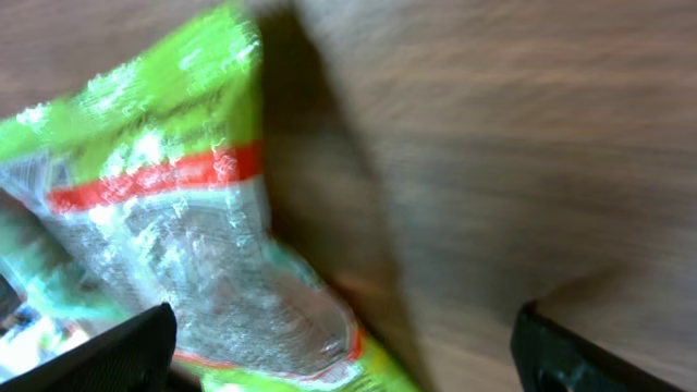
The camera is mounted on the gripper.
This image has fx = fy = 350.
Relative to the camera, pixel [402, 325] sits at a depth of 124 millimeters.
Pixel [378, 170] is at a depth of 89 millimeters.
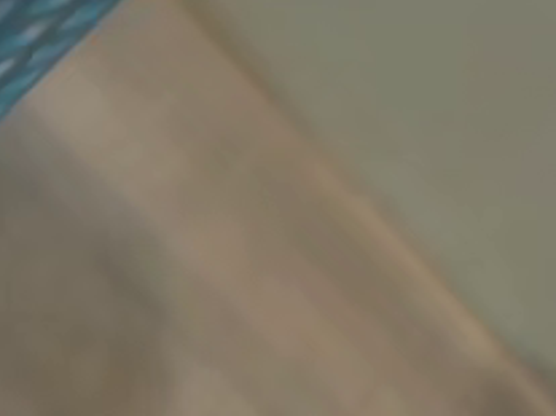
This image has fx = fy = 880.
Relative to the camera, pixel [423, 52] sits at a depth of 637 millimeters.
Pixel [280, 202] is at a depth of 637 millimeters.
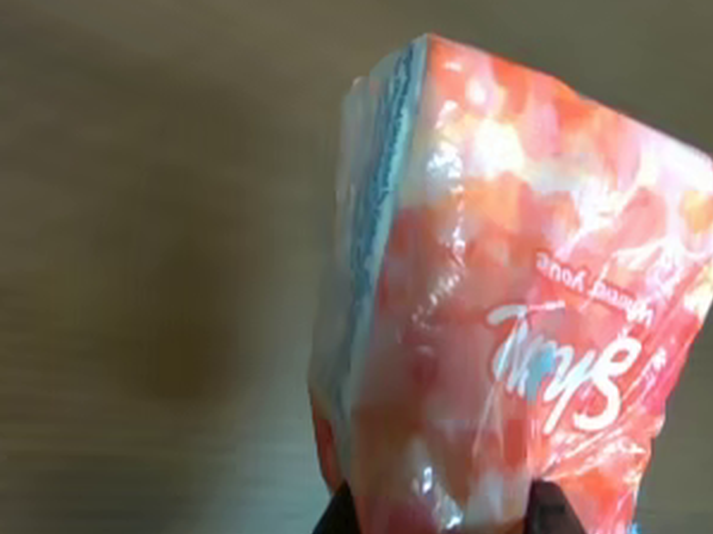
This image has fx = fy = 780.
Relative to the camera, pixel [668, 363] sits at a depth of 97 millimeters.
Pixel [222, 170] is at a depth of 136 millimeters.
